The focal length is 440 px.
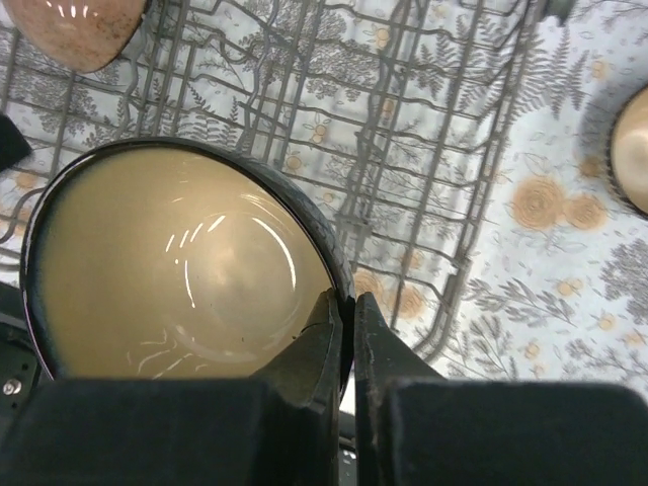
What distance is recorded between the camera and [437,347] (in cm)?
38.4

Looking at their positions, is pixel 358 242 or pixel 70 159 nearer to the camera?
pixel 358 242

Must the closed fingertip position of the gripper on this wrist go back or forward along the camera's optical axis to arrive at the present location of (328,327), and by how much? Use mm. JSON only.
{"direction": "back", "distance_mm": 42}

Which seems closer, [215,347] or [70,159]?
[215,347]

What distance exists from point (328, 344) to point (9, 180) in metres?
0.442

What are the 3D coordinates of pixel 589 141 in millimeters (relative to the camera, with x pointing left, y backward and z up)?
(-225, -356, 86)

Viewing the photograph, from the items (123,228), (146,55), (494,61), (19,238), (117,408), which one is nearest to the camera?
(117,408)

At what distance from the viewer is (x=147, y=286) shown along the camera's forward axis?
0.179 metres

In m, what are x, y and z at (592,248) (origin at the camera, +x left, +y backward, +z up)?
(-0.232, -0.363, -0.005)

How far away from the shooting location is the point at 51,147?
411 mm

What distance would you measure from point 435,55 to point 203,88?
203 mm

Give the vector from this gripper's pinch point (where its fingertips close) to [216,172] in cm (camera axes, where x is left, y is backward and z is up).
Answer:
(4.8, -1.4, 4.6)

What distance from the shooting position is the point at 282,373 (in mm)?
79

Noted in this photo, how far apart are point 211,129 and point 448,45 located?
0.216 m

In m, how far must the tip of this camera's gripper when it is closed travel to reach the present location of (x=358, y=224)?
0.238

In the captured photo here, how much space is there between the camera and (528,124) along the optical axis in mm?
361

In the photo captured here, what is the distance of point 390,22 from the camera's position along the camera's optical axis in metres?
0.368

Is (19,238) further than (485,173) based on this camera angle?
Yes

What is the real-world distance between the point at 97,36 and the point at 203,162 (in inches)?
9.08

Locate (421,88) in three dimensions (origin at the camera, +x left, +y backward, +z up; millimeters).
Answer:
(-83, -369, 131)

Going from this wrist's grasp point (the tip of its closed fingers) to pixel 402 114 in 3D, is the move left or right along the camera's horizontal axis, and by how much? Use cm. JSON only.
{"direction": "right", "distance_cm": 5.9}

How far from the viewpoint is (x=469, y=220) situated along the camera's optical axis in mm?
373

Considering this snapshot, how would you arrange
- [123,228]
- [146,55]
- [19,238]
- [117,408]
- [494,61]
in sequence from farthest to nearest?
[19,238] > [146,55] > [494,61] > [123,228] > [117,408]

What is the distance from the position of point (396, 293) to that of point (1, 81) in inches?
15.89

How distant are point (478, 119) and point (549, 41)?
0.287ft

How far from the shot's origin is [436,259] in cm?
37.9

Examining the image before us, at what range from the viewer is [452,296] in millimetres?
379
